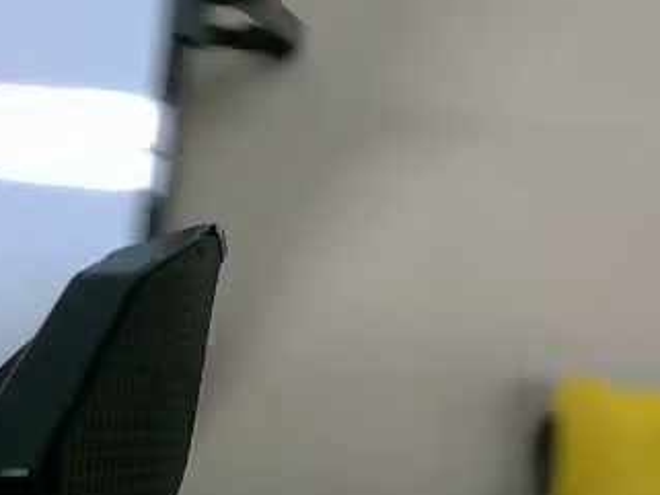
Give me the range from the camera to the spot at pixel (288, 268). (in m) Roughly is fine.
0.25 meters
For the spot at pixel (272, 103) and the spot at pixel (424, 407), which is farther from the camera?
the spot at pixel (272, 103)
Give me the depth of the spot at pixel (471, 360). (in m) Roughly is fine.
0.23 meters
